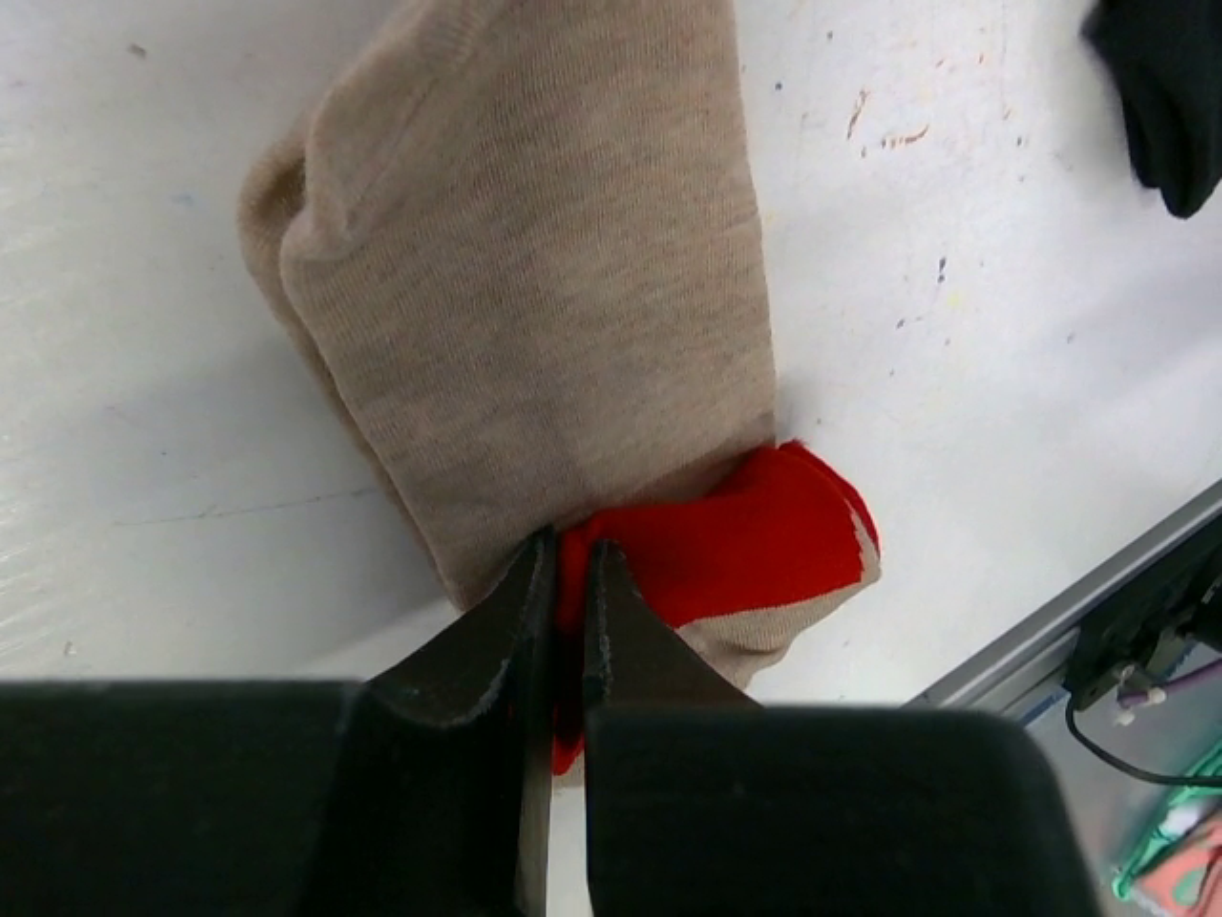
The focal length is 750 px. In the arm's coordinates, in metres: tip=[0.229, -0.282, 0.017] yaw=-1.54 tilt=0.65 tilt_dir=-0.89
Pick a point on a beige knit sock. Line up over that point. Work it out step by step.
Beige knit sock: at (503, 234)
Going straight down, the gripper lands at: (556, 529)
Gap right in the picture ≈ -0.013 m
Gap up in the picture ≈ 0.063 m
Picture right, in the arm's axes = (cos(yaw), sin(yaw)) = (cos(-1.54), sin(-1.54)) = (0.031, -1.000)
Picture up, in the arm's axes = (-sin(yaw), cos(yaw)) = (1.000, 0.031)
Move = gap right × picture right + gap up × picture up = -0.013 × (0.031, -1.000) + 0.063 × (1.000, 0.031) = (0.063, 0.015) m
New position = tip + move = (0.229, -0.282) + (0.063, 0.015) = (0.292, -0.267) m
Distance to move = √(0.063² + 0.015²) = 0.065 m
Lined up already (within 0.02 m)? 0.065 ≥ 0.02, so no
